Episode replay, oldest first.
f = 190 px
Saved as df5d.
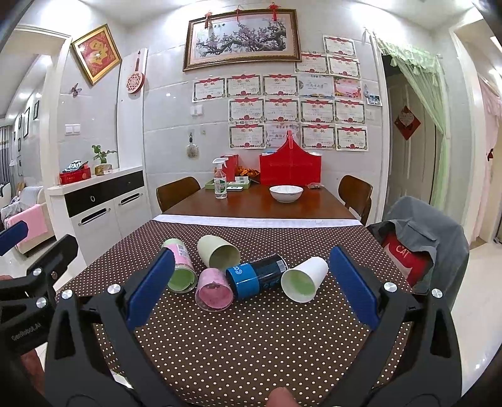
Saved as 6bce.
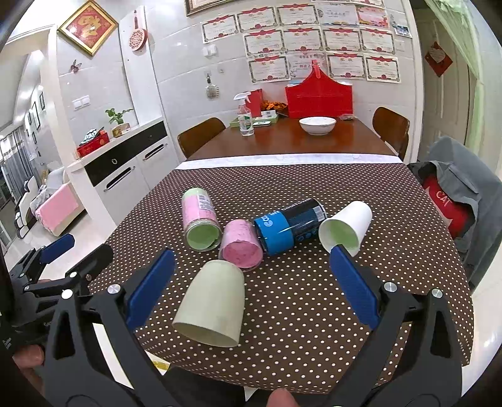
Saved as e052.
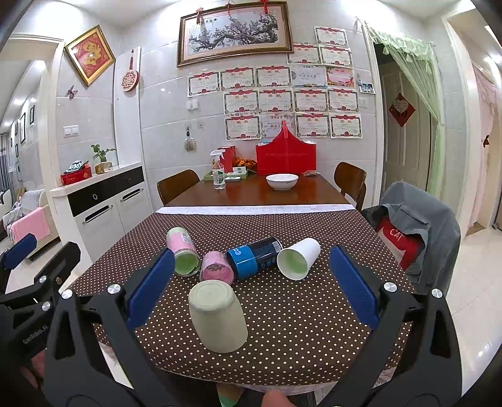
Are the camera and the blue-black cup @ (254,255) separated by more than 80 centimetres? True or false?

False

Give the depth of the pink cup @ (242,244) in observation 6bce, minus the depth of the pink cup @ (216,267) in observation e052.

-7.1 centimetres

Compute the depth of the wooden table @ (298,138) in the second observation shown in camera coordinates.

78.7 centimetres

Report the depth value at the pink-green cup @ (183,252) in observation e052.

38.6 centimetres

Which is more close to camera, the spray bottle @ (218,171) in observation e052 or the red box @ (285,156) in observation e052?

The spray bottle

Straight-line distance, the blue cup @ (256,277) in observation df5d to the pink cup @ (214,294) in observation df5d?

8.3 centimetres

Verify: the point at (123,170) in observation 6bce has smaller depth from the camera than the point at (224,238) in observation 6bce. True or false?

False

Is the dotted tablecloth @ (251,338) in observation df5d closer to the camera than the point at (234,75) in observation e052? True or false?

True

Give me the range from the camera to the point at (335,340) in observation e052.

21.5 centimetres

